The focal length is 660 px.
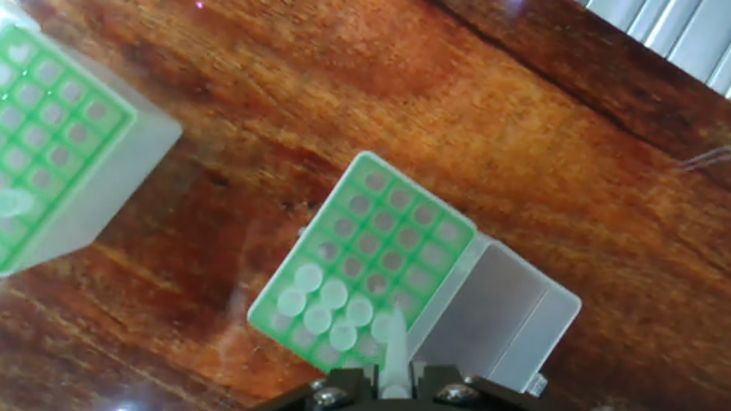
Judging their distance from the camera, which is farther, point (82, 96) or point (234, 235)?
point (234, 235)

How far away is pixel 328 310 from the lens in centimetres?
38.7

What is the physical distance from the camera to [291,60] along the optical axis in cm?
52.2

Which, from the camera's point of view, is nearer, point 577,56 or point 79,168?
point 79,168

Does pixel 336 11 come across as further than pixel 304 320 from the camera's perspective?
Yes

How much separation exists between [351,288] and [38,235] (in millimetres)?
182

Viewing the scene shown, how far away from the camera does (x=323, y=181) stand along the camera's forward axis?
52.6 centimetres

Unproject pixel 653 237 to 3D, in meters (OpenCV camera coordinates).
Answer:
(0.235, 0.026, 0.531)

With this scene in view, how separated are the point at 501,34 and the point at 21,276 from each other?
0.417 meters

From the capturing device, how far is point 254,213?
0.527m

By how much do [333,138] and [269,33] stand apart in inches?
3.77

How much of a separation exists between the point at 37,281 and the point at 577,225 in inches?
16.71

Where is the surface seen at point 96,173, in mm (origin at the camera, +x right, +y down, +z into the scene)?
(-158, -19, 401)

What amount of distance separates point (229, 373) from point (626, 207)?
344 mm

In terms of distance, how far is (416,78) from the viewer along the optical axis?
0.523m

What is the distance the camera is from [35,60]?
15.31 inches

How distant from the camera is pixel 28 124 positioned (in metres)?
0.390

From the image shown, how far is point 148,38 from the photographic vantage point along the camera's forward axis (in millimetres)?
520

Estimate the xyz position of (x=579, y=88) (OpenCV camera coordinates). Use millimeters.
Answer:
(172, -94, 525)

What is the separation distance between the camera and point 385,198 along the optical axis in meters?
0.396

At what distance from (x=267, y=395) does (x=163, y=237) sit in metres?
0.149
